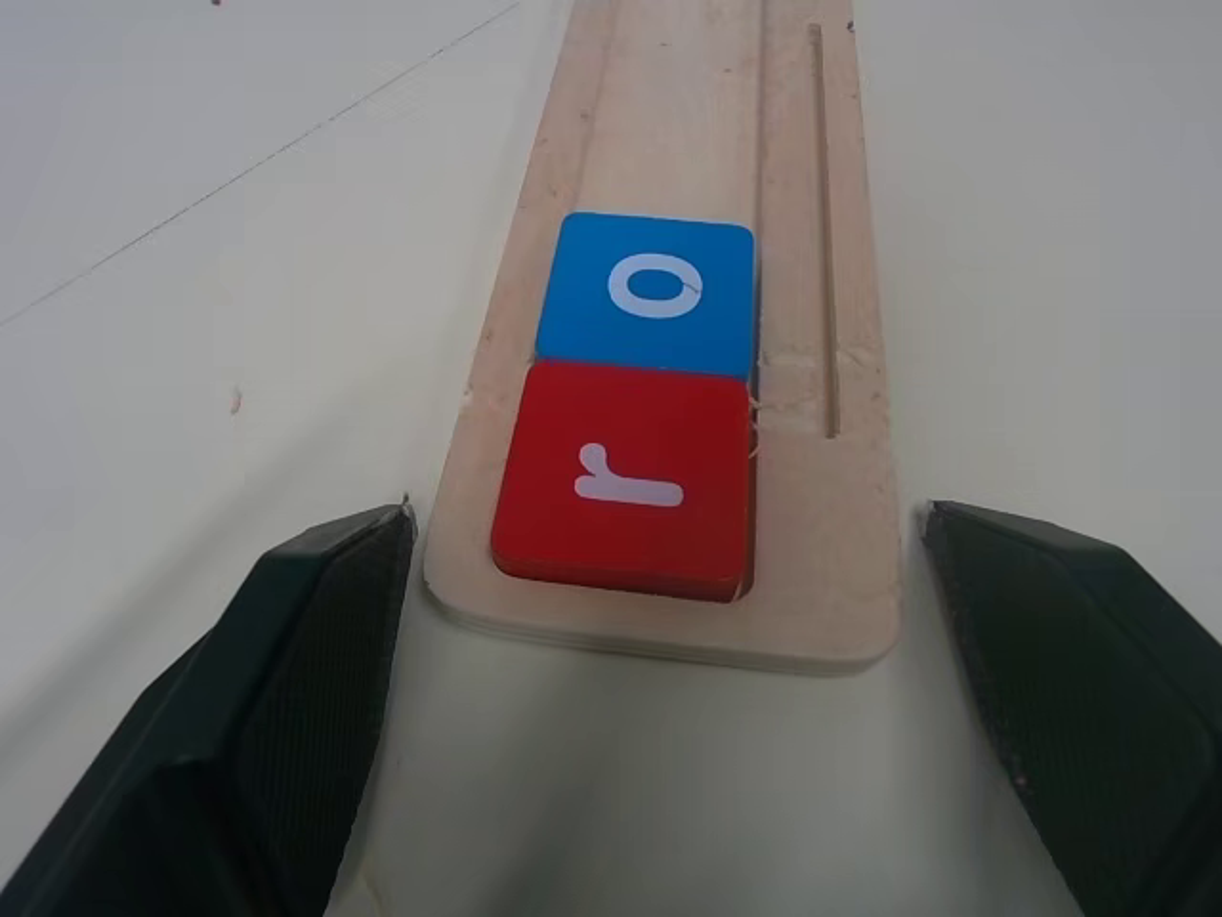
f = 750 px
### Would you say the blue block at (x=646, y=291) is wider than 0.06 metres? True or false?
False.

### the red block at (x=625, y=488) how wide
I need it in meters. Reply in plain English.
Around 0.030 metres, I'd say.

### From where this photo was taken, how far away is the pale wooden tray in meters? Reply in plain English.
Its depth is about 0.143 metres.

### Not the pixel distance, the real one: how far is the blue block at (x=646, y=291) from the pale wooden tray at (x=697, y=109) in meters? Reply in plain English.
Around 0.057 metres, point to point.

